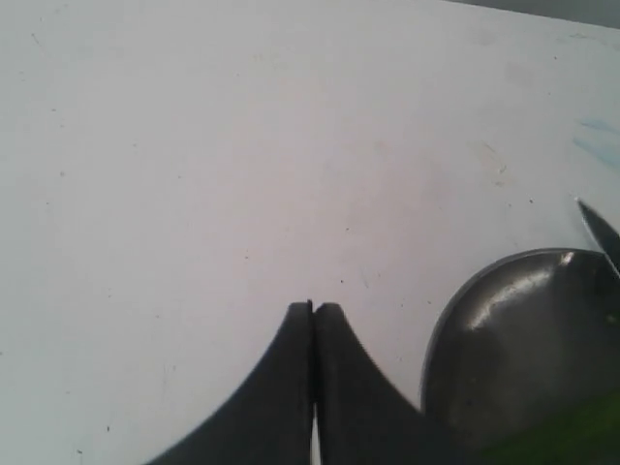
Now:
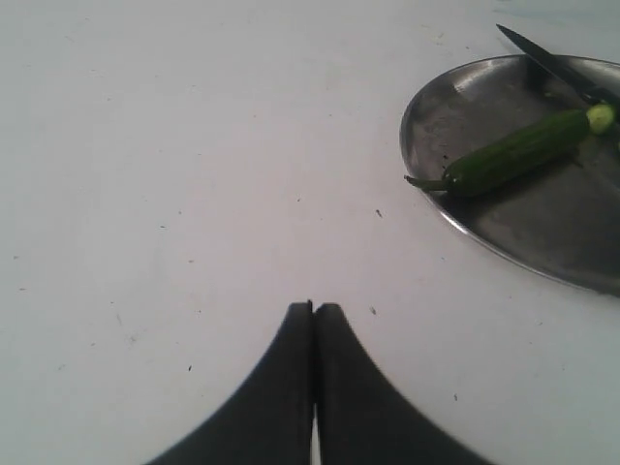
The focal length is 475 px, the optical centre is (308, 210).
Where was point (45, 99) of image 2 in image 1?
[0, 147]
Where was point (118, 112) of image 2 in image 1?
[88, 199]
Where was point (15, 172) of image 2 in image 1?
out of view
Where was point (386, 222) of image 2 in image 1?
out of view
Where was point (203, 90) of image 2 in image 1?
[203, 183]
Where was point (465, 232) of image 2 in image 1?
out of view
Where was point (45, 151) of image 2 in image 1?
out of view
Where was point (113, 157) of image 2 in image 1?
[63, 288]
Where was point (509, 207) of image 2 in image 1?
out of view
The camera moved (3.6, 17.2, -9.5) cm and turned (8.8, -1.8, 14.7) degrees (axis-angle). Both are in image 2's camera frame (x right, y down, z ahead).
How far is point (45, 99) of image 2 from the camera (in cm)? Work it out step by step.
Same point in image 1: (0, 147)
Lens distortion: small
Without the rotation = (0, 147) rotated by (-8.8, 1.8, -14.7) degrees = (23, 297)
Parallax in y = 297 − 99 = 198 px
Pixels from centre = 297 − 210 = 87 px
Depth = (focal length × move down − pixels from centre × move ahead) ÷ parallax = (475 × 17.2 − 87 × (-9.5)) ÷ 198 = (8170 − (-826.5)) ÷ 198 = 8996.5 ÷ 198 = 45.4 cm
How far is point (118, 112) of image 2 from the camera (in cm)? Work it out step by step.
Same point in image 1: (88, 199)
Lens distortion: small
Without the rotation = (88, 199) rotated by (-8.8, 1.8, -14.7) degrees = (116, 326)
Parallax in y = 326 − 112 = 214 px
Pixels from centre = 326 − 210 = 116 px
Depth = (focal length × move down − pixels from centre × move ahead) ÷ parallax = (475 × 17.2 − 116 × (-9.5)) ÷ 214 = (8170 − (-1102)) ÷ 214 = 9272 ÷ 214 = 43.3 cm
